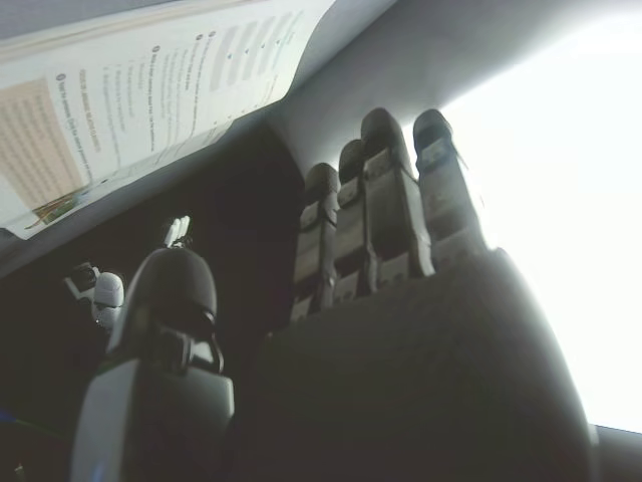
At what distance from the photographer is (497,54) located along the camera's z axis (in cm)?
38.8

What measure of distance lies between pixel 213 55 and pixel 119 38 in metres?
0.08

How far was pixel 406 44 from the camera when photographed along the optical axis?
44.1 cm

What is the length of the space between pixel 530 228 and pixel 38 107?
1.729ft

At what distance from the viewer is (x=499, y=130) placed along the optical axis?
432mm

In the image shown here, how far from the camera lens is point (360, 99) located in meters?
0.53

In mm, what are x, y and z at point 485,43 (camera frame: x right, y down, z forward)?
(168, -253, 389)

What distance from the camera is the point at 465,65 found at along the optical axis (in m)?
0.41

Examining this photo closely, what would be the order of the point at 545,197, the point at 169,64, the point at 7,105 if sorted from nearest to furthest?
1. the point at 7,105
2. the point at 169,64
3. the point at 545,197

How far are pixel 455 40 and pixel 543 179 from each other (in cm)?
20.7

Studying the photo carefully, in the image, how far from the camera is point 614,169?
0.38 meters

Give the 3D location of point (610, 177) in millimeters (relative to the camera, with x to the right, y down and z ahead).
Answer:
(314, -93, 384)

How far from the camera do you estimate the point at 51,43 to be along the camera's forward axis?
0.14 meters

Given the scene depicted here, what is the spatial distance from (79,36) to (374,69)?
0.42 m

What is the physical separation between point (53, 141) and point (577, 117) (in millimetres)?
485

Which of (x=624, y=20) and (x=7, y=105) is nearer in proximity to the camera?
(x=7, y=105)

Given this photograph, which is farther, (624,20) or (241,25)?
(624,20)

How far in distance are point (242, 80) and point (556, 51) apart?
1.096ft

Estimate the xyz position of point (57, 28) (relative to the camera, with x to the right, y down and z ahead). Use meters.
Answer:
(-0.119, -0.095, 0.132)

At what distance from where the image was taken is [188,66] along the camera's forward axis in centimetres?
22.2

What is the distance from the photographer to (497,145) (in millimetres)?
444

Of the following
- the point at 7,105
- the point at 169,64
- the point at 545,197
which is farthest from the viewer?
the point at 545,197

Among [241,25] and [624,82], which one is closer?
[241,25]
